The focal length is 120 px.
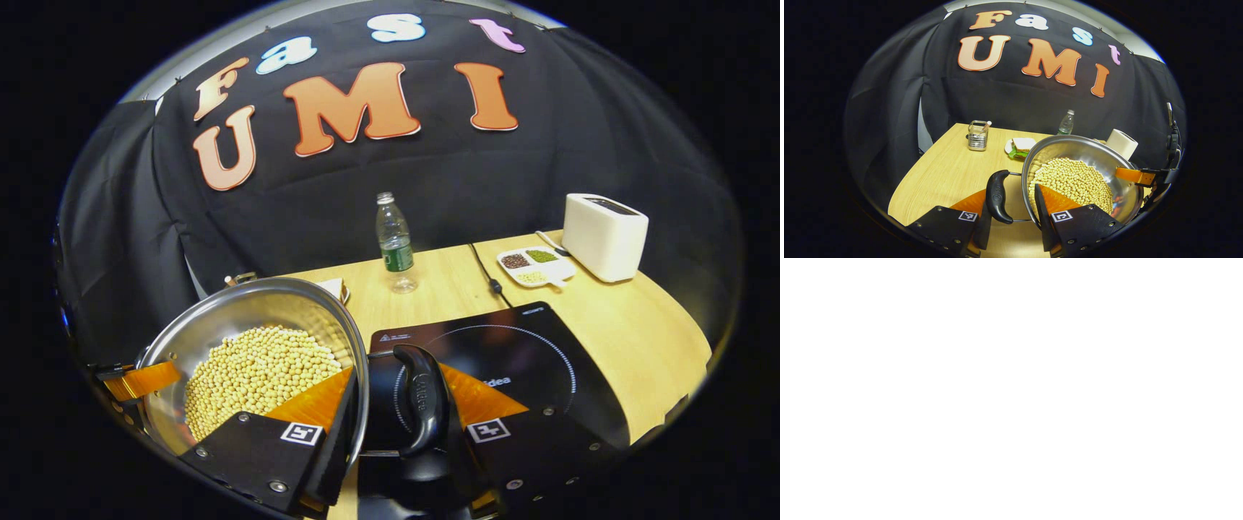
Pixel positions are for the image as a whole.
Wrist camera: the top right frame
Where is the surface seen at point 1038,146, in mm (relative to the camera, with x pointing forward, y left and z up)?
(196, -42, -30)

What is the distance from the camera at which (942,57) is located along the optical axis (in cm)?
47.4

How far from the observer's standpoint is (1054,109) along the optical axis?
0.697 metres

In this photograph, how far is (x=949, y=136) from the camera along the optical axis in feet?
1.586

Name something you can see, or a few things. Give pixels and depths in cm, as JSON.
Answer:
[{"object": "pot", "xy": [1099, 157], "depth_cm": 23.3}, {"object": "black curved handle", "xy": [996, 196], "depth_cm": 9.9}, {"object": "table", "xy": [945, 172], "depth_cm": 28.2}]

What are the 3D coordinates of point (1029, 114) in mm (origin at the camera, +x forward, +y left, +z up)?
(716, -92, 118)

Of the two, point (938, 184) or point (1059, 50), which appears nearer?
point (938, 184)

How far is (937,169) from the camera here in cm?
28.1

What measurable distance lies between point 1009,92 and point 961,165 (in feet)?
1.726

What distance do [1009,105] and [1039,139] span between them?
299 mm

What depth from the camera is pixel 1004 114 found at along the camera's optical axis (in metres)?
0.716

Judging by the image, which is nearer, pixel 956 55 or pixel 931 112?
pixel 956 55

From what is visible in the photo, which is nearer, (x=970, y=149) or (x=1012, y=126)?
(x=970, y=149)

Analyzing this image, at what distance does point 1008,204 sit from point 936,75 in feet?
2.818

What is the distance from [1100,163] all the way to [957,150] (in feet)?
1.593

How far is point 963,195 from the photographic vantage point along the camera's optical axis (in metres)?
0.224

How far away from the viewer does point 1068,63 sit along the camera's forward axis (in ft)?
1.792

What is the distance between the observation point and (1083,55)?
502 mm
